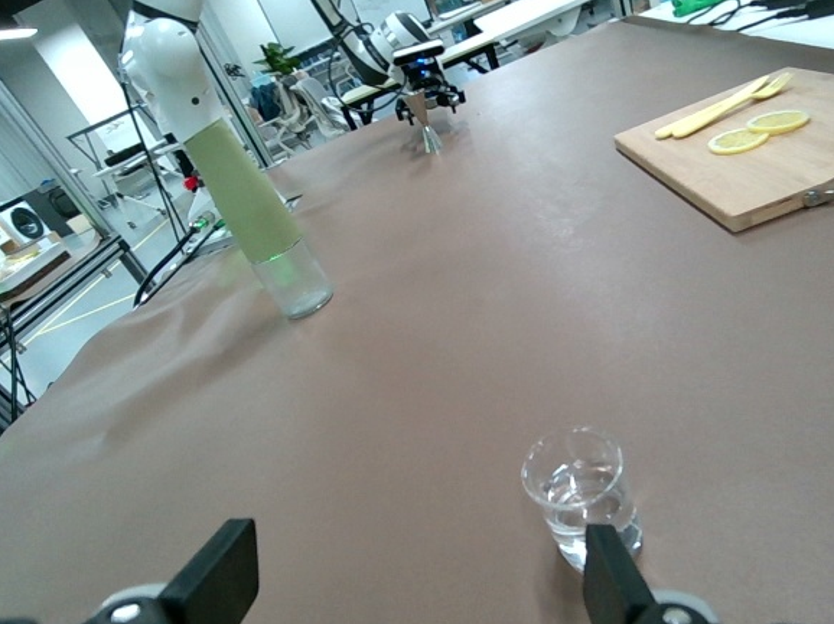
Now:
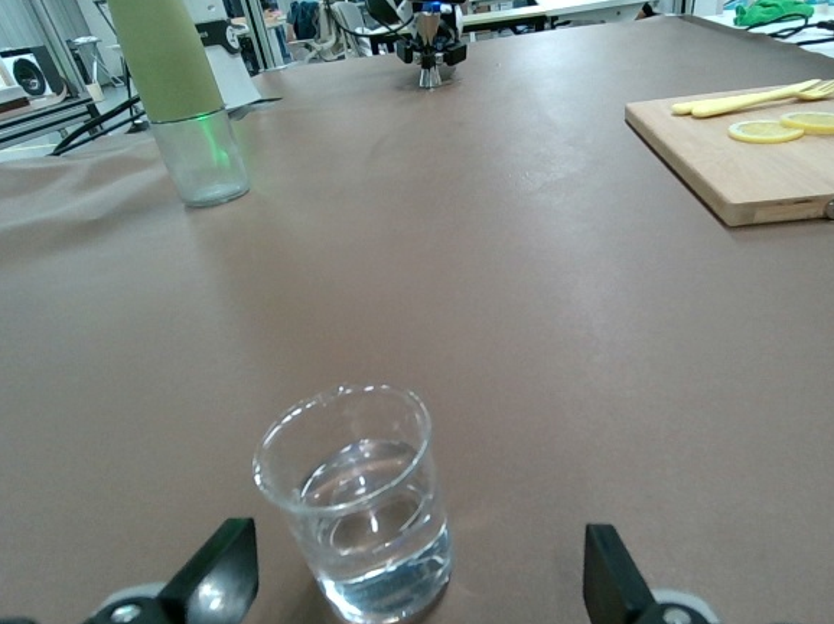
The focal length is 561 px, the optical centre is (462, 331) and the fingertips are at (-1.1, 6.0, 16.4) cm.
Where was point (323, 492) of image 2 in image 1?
[557, 492]
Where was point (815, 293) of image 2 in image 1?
[814, 273]
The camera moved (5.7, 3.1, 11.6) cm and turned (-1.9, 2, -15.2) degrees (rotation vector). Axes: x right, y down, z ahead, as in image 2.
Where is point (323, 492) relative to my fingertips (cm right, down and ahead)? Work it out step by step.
Same point in image 1: (557, 492)
Lens distortion: small
With the camera's turn undone = (557, 492) rotated by (1.9, -2, 15.2) degrees = (494, 488)
Disparity in x = 494 - 323 = 171 px
Pixels from centre = 494 - 462 = 32 px
Depth = (focal length * move right - pixels from centre * move ahead) / disparity = (561 * 5.7 - 32 * 11.6) / 171 = (3197.7 - 371.2) / 171 = 2826.5 / 171 = 16.5 cm
Right of the camera = (x - centre x) * depth / focal length = (323 - 462) * 16.5 / 561 = -4.1 cm
Down from the camera = (y - centre y) * depth / focal length = (492 - 331) * 16.5 / 561 = 4.7 cm
From the fingertips = (right, down, depth) - fingertips = (-4.1, 4.7, 16.5) - (-1.1, 6.0, 16.4) = (-3.0, -1.3, 0.1) cm
Between the fingers? maybe
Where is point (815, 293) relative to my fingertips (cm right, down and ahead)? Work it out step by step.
Same point in image 1: (814, 273)
Lens distortion: small
With the camera's turn undone = (814, 273) rotated by (1.9, -2, 15.2) degrees = (793, 346)
Disparity in y = 346 - 293 = 53 px
Pixels from centre = 346 - 331 = 15 px
Depth = (focal length * move down - pixels from centre * move ahead) / disparity = (561 * 3.1 - 15 * 11.6) / 53 = (1739.1 - 174) / 53 = 1565.1 / 53 = 29.5 cm
Right of the camera ~ 18.8 cm
Down from the camera ~ -2.0 cm
From the fingertips = (right, down, depth) - fingertips = (18.8, -2.0, 29.5) - (-1.1, 6.0, 16.4) = (19.9, -8.0, 13.1) cm
Between the fingers? no
